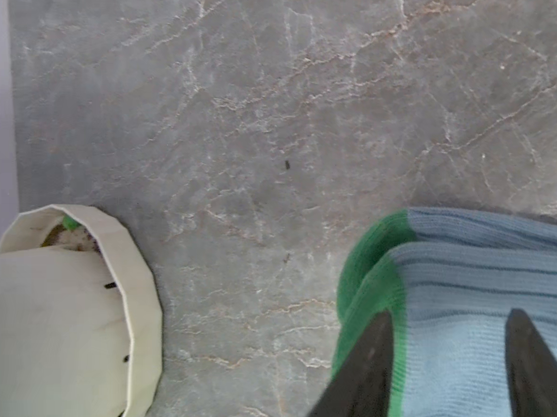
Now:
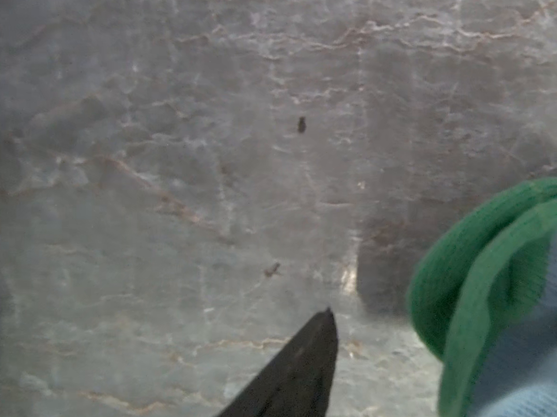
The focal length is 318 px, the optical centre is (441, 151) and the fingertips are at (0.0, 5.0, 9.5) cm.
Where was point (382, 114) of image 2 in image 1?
[326, 146]
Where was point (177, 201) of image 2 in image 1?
[236, 226]
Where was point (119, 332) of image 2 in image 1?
[218, 314]
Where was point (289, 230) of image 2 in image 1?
[291, 231]
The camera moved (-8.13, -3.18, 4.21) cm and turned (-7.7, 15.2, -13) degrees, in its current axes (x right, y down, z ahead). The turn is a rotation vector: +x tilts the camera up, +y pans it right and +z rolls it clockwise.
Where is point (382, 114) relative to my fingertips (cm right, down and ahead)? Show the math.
In image 1: (326, 146)
Lens distortion: small
Corrected for the turn = (326, 146) rotated by (7.7, -15.2, 13) degrees = (225, 58)
Parallax in x = 225 - 382 = -157 px
Pixels from centre = 225 - 441 = -216 px
Depth = (focal length * move right - pixels from centre * move ahead) / parallax = (318 * (-8.13) - (-216) * 4.21) / (-157) = (-2585.34 - (-909.36)) / (-157) = -1675.98 / (-157) = 10.7 cm
Right of the camera = (x - centre x) * depth / focal length = (382 - 441) * 10.7 / 318 = -2.0 cm
Down from the camera = (y - centre y) * depth / focal length = (114 - 151) * 10.7 / 318 = -1.2 cm
Offset = (right, down, depth) - fingertips = (-2.0, -1.2, 10.7) - (0.0, 5.0, 9.5) = (-2.0, -6.2, 1.2) cm
Between the fingers? no
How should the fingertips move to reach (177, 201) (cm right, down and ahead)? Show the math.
In image 1: (236, 226)
Lens distortion: small
Corrected for the turn = (236, 226) rotated by (7.7, -15.2, 13) degrees = (82, 125)
Parallax in x = 82 - 177 = -95 px
Pixels from centre = 82 - 441 = -359 px
Depth = (focal length * move right - pixels from centre * move ahead) / parallax = (318 * (-8.13) - (-359) * 4.21) / (-95) = (-2585.34 - (-1511.39)) / (-95) = -1073.95 / (-95) = 11.3 cm
Right of the camera = (x - centre x) * depth / focal length = (177 - 441) * 11.3 / 318 = -9.4 cm
Down from the camera = (y - centre y) * depth / focal length = (201 - 151) * 11.3 / 318 = 1.8 cm
Offset = (right, down, depth) - fingertips = (-9.4, 1.8, 11.3) - (0.0, 5.0, 9.5) = (-9.4, -3.2, 1.8) cm
Between the fingers? no
